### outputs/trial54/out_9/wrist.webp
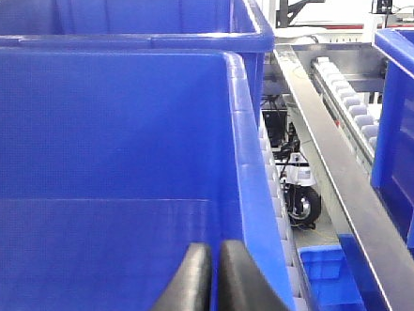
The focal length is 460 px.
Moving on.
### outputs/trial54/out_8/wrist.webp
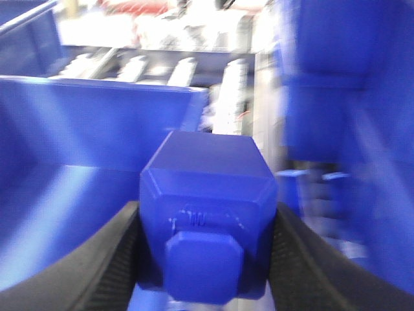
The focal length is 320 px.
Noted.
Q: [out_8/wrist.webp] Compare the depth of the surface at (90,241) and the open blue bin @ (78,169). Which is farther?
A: Looking at the surface at (90,241) and the open blue bin @ (78,169), the one further back is the open blue bin @ (78,169).
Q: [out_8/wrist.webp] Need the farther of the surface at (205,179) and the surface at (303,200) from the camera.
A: Depth comparison of the surface at (205,179) and the surface at (303,200): the farther is the surface at (303,200).
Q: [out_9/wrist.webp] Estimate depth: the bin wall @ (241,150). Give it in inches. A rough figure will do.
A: Measured from the camera, the bin wall @ (241,150) is 10 in away.
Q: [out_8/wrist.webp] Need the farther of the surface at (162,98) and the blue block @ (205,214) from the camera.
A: Of the surface at (162,98) and the blue block @ (205,214), the one with the larger depth is the surface at (162,98).
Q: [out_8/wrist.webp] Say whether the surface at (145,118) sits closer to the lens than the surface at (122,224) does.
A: nope
